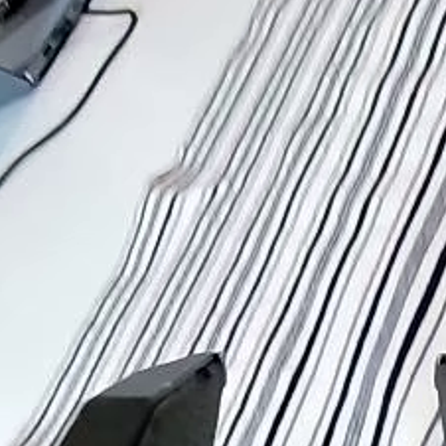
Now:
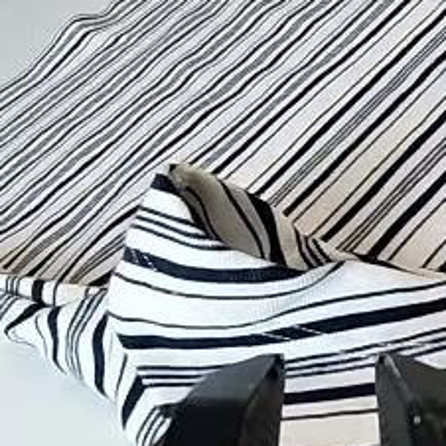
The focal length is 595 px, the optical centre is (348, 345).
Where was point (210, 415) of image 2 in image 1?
on the gripper
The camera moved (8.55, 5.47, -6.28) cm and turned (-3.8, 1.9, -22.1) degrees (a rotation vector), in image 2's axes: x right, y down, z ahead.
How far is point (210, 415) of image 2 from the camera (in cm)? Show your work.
Match in image 1: it moves with the camera, so can't triangulate
Depth by eye ≈ 7.3 cm
